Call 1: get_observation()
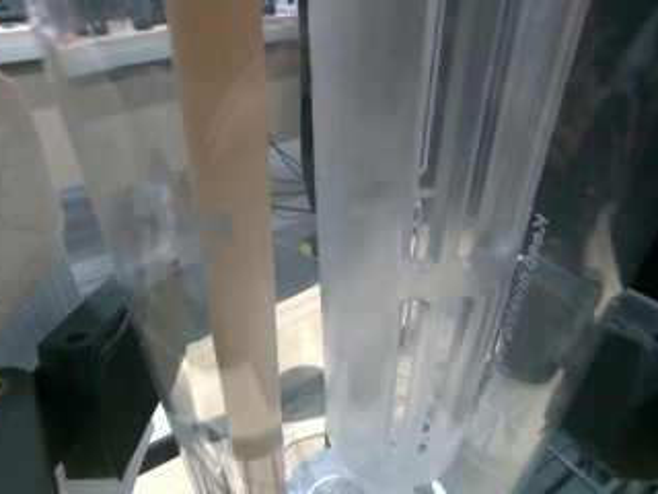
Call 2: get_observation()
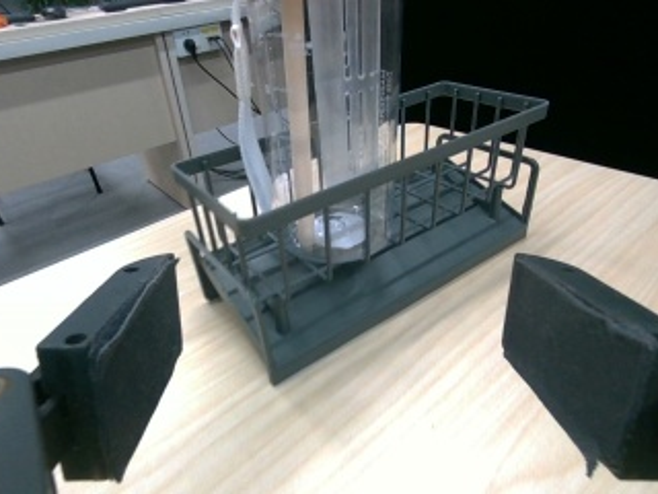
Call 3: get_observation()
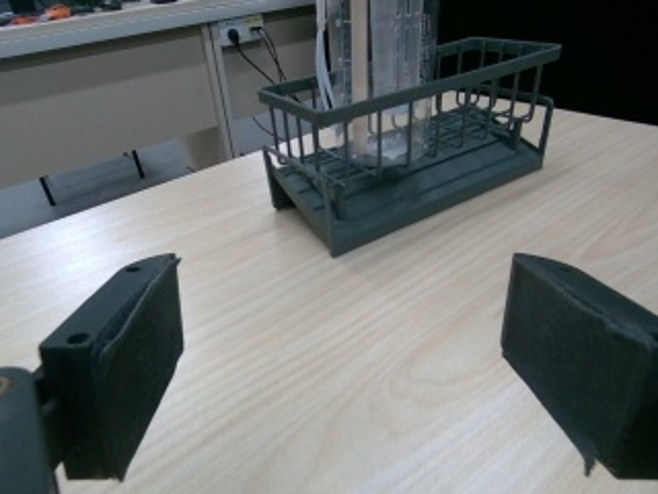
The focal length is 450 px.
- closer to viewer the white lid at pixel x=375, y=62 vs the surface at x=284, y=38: The white lid at pixel x=375, y=62.
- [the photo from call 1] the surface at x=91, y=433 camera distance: 6.7 cm.
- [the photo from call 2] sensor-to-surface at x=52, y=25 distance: 117.6 cm.
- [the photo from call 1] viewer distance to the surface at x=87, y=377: 6.4 cm.
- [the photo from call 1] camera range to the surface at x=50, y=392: 6.4 cm.
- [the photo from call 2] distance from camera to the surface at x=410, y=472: 20.1 cm.
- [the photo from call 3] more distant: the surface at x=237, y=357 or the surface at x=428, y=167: The surface at x=428, y=167.
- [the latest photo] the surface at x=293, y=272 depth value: 30.3 cm.
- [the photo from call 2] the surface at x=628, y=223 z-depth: 36.6 cm.
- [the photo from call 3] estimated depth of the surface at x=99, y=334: 6.7 cm.
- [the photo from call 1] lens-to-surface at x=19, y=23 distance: 118.7 cm.
